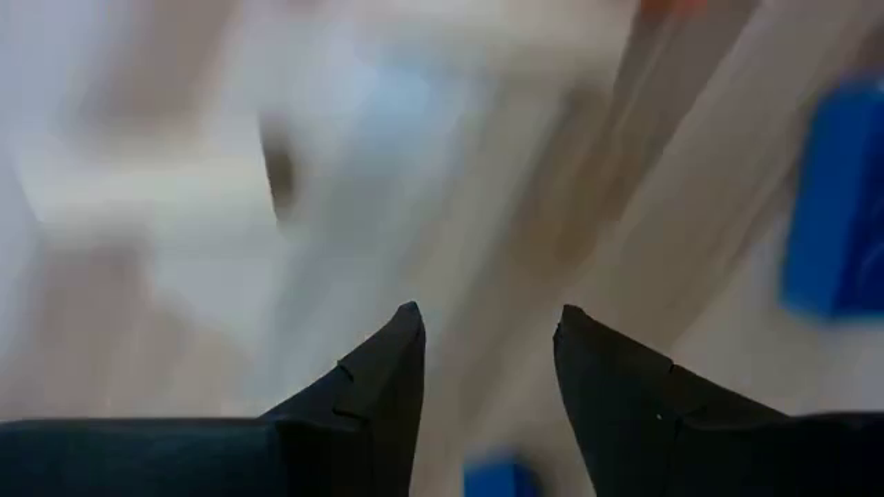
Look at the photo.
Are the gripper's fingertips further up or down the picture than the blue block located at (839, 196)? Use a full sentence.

The gripper's fingertips are further down in the picture.

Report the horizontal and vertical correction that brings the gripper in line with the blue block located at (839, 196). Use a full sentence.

The planar move that aligns the end effector with the blue block located at (839, 196) is 3.8 inches right and 1.1 inches up.

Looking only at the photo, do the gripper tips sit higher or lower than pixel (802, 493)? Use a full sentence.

The gripper tips are higher in the photo.

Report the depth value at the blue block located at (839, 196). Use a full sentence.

The estimated depth of the blue block located at (839, 196) from the camera is 4.7 inches.

